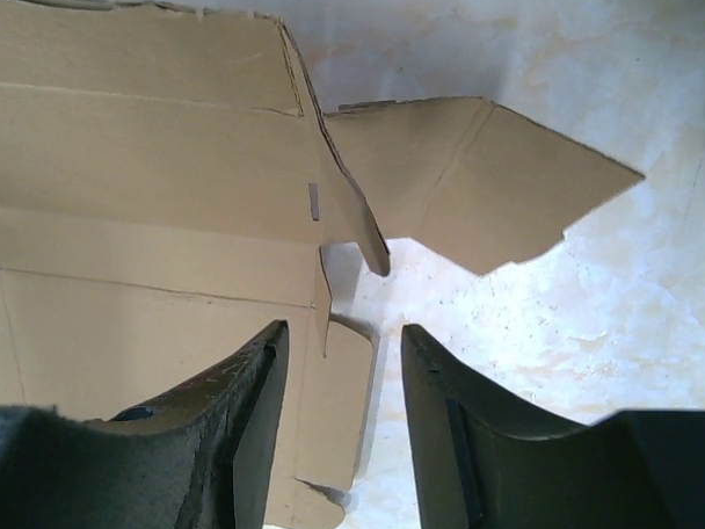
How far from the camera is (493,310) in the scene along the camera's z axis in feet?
1.110

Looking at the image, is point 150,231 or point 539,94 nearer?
point 539,94

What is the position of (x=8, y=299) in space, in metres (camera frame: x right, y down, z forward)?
(-0.296, 0.031, 0.385)

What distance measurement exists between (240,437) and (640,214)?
307 millimetres

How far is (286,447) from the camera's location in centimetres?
41.2

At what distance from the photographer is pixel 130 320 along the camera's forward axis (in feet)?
1.256

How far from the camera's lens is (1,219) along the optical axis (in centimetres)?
35.8

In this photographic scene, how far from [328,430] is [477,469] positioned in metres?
0.356

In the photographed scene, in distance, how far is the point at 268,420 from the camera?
11.4 cm

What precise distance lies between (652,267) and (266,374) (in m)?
0.302

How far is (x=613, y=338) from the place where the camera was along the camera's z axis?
13.01 inches

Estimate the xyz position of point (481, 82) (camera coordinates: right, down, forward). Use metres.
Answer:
(0.082, -0.115, 0.287)

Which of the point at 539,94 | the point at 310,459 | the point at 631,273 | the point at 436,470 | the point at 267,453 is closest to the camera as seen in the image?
the point at 436,470

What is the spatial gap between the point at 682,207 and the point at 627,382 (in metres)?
0.135

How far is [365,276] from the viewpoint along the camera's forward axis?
1.133 feet

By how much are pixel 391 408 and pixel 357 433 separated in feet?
0.131

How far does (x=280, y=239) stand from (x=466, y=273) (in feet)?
0.457

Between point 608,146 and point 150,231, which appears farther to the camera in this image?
point 150,231

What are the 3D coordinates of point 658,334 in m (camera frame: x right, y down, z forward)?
(0.220, 0.050, 0.324)

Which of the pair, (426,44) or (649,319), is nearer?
(426,44)

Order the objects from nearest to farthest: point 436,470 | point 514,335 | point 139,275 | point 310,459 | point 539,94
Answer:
point 436,470
point 539,94
point 514,335
point 139,275
point 310,459

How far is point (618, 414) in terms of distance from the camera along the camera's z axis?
0.118 feet

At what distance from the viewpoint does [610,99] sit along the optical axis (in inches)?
10.96
